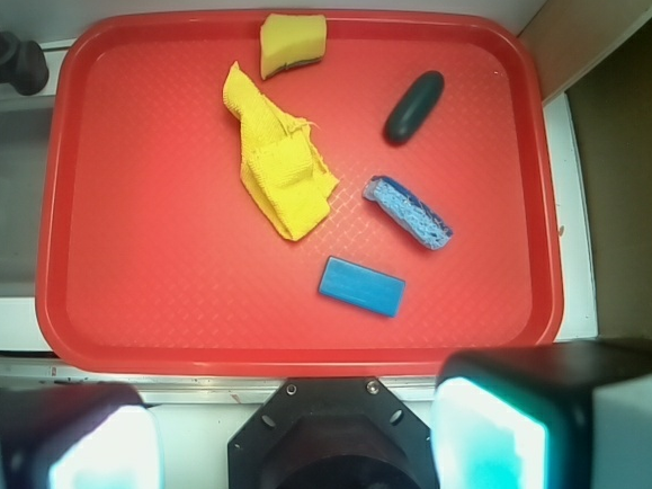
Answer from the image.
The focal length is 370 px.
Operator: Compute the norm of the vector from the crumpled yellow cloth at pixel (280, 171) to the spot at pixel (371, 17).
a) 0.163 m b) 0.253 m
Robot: a
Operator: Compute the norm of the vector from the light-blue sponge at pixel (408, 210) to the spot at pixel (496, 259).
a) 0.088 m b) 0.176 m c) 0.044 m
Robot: a
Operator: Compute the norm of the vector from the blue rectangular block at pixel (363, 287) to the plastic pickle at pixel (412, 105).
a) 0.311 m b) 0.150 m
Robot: b
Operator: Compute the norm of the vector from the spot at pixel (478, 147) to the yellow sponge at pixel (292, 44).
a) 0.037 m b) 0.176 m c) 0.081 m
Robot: b
